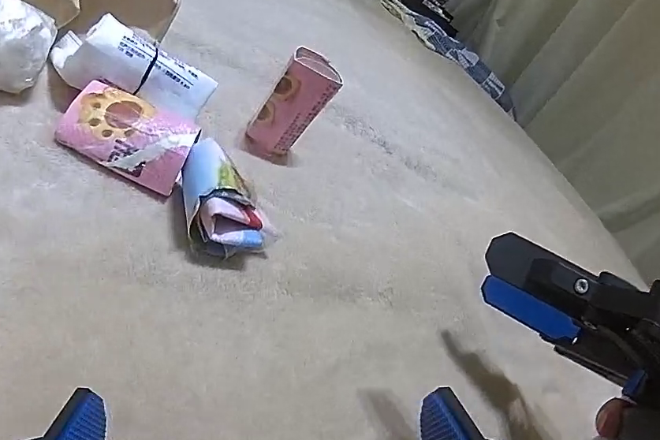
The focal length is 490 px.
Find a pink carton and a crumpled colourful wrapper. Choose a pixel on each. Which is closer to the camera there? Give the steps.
Pink carton: at (292, 102), depth ≈ 26.9 cm
Crumpled colourful wrapper: at (221, 204), depth ≈ 19.2 cm
Comparison: 19.2 < 26.9
Answer: crumpled colourful wrapper
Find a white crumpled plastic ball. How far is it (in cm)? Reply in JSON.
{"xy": [1, 40], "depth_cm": 17.4}
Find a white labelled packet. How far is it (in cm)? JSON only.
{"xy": [139, 66], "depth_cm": 21.9}
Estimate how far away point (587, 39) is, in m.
1.332
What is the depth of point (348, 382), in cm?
21.3
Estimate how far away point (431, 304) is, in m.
0.283
